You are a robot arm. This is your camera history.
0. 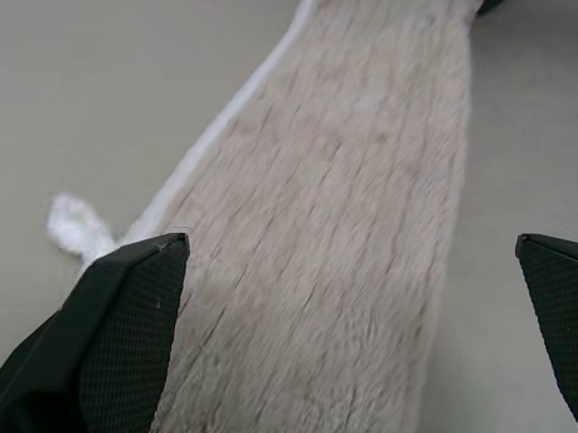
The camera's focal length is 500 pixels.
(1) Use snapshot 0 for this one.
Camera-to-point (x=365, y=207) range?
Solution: About 0.183 m from the camera.
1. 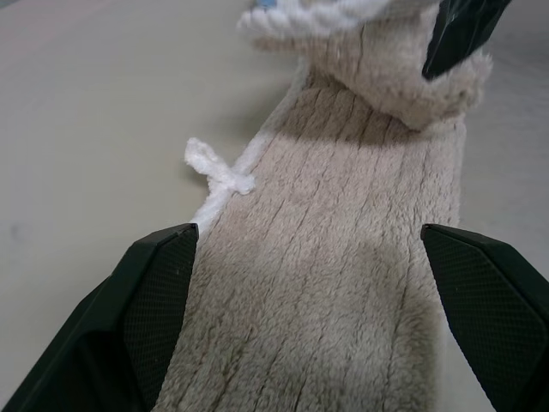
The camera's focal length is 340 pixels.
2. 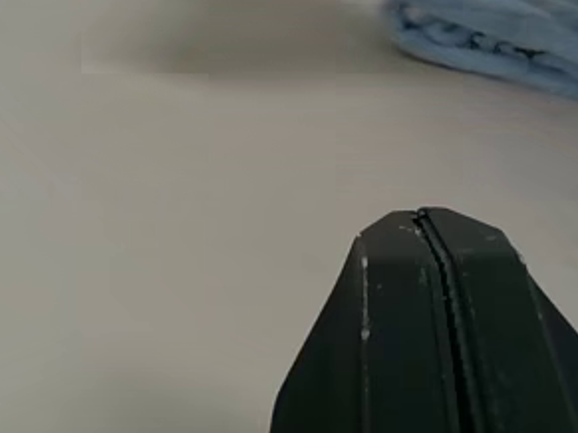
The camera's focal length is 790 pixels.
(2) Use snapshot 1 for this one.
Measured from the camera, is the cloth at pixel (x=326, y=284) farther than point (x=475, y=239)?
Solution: yes
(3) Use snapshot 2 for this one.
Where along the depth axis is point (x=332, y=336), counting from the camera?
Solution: 0.069 m, roughly.
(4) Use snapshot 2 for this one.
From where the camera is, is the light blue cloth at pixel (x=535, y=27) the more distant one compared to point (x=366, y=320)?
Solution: yes
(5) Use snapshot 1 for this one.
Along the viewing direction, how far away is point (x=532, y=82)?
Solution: Roughly 0.222 m from the viewpoint.
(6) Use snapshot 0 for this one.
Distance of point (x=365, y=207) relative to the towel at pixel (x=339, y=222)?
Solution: I'd say 0.012 m.
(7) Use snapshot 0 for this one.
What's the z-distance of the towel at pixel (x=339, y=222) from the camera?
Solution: Depth: 0.179 m.
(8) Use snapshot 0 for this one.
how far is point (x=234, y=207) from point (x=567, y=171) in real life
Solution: Roughly 0.134 m.
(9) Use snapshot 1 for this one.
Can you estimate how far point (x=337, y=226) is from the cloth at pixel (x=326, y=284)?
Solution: Straight line: 0.028 m.
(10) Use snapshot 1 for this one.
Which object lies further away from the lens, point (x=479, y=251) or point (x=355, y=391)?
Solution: Point (x=355, y=391) is more distant.
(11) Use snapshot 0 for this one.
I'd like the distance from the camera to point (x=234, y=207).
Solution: It's 0.188 m away.
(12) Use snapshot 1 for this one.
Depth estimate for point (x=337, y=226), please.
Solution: About 0.139 m.
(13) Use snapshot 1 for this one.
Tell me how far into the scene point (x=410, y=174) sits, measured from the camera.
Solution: Depth: 0.159 m.
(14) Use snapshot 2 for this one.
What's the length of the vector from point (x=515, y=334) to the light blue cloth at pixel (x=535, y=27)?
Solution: Approximately 0.361 m.
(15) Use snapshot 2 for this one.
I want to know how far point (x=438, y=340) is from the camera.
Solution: Approximately 0.067 m.
